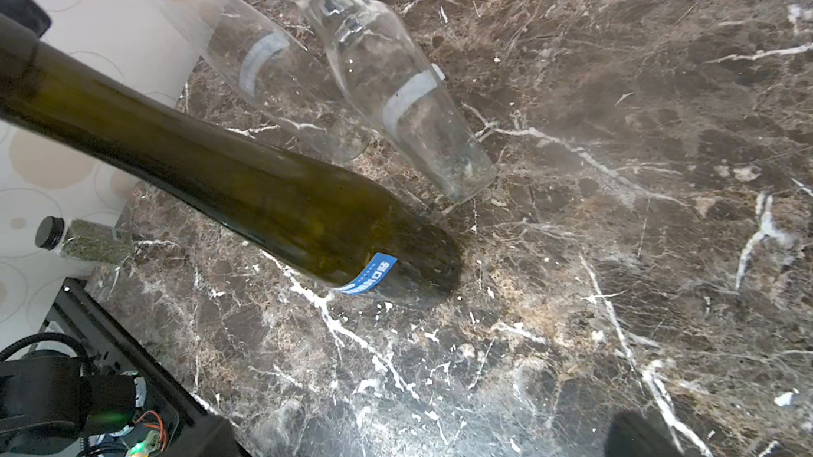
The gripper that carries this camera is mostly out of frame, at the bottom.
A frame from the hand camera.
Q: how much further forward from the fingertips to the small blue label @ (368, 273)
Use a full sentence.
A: The gripper's remaining advance to be level with the small blue label @ (368, 273) is 14.7 cm.
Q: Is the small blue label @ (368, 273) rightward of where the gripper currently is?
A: Nope
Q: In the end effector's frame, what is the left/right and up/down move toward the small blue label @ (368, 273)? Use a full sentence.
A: In the gripper's own frame, pointing the fingers straight at the small blue label @ (368, 273) calls for a shift of 3.5 cm to the left and 6.0 cm down.
